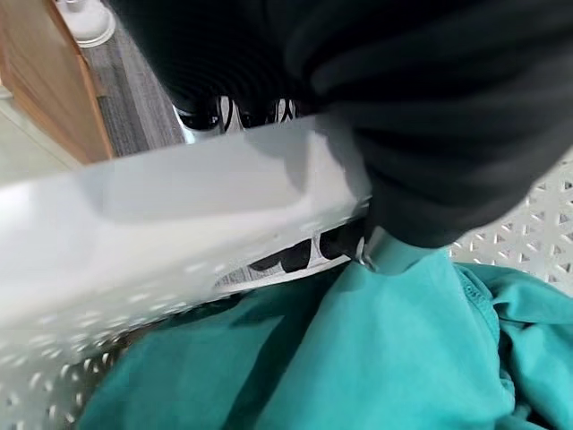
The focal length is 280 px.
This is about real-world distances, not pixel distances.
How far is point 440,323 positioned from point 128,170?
4.73 inches

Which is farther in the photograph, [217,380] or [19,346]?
[217,380]

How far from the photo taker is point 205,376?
0.11 m

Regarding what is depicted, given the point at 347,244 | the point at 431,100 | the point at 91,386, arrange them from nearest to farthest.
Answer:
1. the point at 431,100
2. the point at 347,244
3. the point at 91,386

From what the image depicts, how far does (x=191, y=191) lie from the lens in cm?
6.2

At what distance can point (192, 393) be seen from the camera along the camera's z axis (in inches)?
4.12

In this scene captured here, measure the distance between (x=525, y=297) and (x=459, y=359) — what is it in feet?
0.23

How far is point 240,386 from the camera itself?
0.342 feet

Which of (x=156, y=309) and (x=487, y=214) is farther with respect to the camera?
(x=156, y=309)

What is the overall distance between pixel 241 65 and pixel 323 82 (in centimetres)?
2.2

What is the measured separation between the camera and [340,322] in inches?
3.92

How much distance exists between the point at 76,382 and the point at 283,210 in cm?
12.4

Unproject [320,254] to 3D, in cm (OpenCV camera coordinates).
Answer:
(1.1, 0.9, 10.7)

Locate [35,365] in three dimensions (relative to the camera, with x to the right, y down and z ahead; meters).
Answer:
(-0.083, 0.044, 0.090)

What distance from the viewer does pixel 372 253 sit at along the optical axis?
91 millimetres

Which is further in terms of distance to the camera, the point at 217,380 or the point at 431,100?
the point at 217,380

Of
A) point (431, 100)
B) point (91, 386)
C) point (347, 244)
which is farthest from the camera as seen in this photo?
point (91, 386)

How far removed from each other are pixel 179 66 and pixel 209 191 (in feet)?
0.11

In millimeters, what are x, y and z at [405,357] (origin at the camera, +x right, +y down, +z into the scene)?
(41, 47, 103)

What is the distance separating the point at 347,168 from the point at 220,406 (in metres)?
0.10

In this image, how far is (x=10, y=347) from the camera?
6.6cm

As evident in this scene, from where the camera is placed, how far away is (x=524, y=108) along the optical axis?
0.05 meters

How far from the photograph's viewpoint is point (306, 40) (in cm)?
5.5
